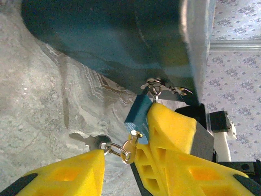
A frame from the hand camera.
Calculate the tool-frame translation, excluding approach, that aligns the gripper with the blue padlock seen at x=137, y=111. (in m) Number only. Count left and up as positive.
(-0.003, 0.023)

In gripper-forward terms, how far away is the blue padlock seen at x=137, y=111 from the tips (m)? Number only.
0.013

